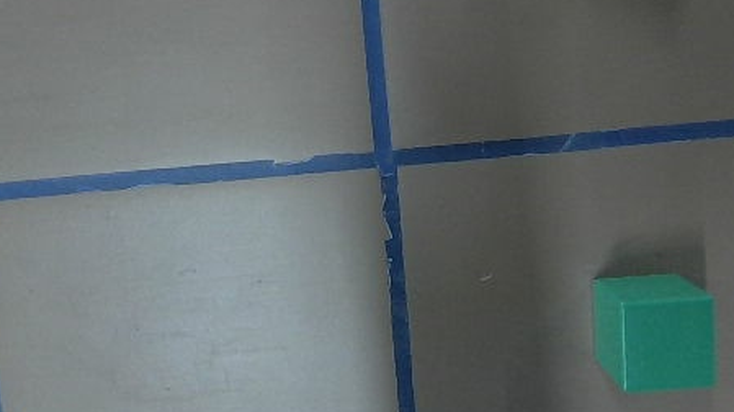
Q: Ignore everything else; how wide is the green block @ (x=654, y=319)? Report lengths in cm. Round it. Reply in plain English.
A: roughly 6cm
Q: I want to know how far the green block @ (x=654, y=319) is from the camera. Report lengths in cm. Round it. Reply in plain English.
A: Maybe 39cm.
